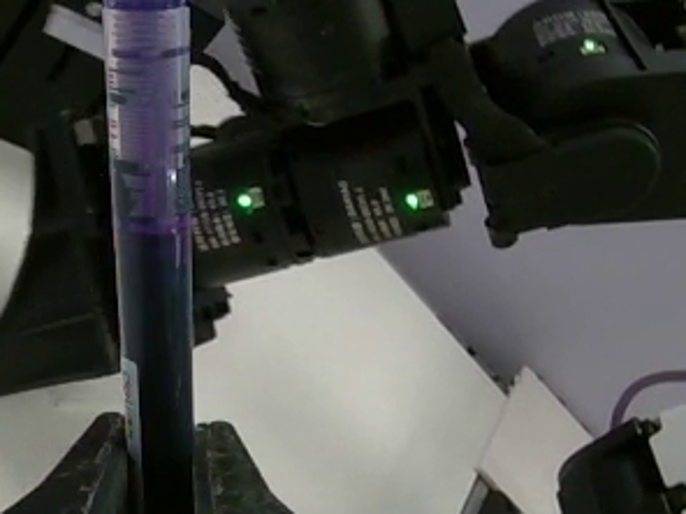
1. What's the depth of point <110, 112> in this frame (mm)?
From the viewpoint of this photo, point <110, 112> is 107 mm away.
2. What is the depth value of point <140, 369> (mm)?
Along the camera's viewing axis, point <140, 369> is 118 mm out.
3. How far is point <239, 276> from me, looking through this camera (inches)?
Looking through the camera, point <239, 276> is about 13.9 in away.
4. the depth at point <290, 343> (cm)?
From the viewpoint of this photo, point <290, 343> is 58.2 cm away.
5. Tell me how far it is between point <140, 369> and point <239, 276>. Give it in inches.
In the real scene, point <140, 369> and point <239, 276> are separated by 9.3 in, point to point.
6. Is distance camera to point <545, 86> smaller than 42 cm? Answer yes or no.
yes
